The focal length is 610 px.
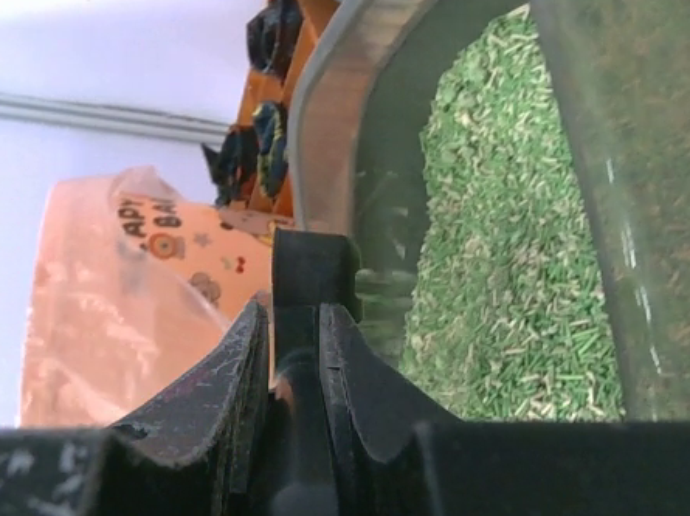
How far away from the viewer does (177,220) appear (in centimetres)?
45.5

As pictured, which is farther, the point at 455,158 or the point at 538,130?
the point at 455,158

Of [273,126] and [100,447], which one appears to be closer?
[100,447]

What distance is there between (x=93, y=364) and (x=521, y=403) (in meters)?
0.257

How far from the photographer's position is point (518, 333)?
273 mm

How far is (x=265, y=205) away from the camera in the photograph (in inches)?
27.24

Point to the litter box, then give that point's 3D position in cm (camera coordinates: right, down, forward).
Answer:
(332, 86), at (-0.7, -9.1, 31.6)

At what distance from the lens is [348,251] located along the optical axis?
185 mm

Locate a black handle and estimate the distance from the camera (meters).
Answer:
[315, 268], 0.178 meters

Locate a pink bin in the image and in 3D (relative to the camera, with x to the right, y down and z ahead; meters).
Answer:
(118,302), at (-0.145, 0.029, 0.384)

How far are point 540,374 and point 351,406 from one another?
18.9 cm

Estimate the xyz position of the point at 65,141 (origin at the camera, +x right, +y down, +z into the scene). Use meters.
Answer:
(-0.444, -0.185, 0.937)

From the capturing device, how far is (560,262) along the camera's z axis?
0.263 metres

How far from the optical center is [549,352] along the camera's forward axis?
25.4 cm

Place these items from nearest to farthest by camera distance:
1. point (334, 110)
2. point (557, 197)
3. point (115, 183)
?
1. point (557, 197)
2. point (334, 110)
3. point (115, 183)

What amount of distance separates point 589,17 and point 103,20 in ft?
2.532

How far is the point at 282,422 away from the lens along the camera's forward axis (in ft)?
0.336

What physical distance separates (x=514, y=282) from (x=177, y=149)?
82.5 centimetres

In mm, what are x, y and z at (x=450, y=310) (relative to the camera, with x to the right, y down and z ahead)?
(55, 28, 326)

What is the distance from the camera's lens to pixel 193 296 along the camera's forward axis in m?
0.398
